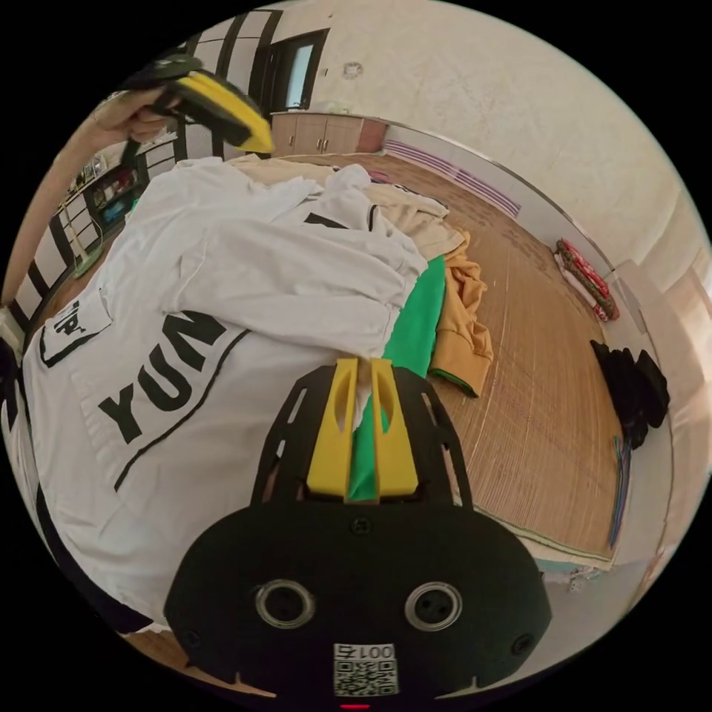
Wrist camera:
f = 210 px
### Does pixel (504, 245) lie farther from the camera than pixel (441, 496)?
yes

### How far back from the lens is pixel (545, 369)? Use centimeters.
It's 35.9 cm away.

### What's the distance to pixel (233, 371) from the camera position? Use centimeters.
16.2 cm, roughly.

